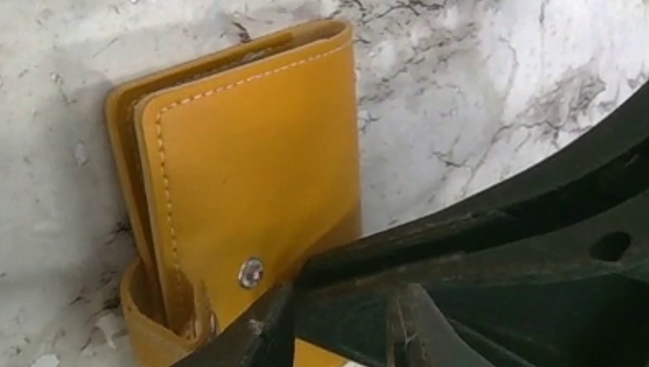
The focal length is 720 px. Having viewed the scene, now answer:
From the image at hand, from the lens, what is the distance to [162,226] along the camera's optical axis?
154 mm

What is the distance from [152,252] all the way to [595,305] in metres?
0.10

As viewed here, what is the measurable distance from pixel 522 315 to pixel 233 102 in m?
0.08

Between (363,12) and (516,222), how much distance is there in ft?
0.27

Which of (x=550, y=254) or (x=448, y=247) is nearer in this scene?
(x=550, y=254)

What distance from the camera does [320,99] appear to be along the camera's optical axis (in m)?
0.18

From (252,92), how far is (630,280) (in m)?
0.10

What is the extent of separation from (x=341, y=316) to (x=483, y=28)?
152mm

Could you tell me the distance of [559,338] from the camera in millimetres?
168

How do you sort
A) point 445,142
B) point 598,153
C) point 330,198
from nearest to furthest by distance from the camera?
point 598,153
point 330,198
point 445,142

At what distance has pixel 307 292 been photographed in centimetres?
18.8

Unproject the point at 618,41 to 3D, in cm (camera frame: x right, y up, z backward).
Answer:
(17.0, 8.2, -40.2)

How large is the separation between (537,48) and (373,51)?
12.6cm

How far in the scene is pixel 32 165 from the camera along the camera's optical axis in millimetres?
149

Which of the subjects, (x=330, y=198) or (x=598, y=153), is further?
(x=330, y=198)

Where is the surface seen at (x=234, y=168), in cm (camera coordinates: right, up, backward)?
(-2.0, 0.3, -16.6)

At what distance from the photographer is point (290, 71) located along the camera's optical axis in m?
0.17

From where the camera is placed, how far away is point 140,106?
5.72 inches

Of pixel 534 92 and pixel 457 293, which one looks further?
pixel 534 92

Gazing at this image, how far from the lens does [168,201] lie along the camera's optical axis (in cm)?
15.4

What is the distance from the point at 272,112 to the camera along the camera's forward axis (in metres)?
0.17

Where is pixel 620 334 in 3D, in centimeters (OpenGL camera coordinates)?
(7.1, -3.6, -16.6)

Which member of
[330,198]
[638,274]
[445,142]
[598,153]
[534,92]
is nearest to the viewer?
[638,274]
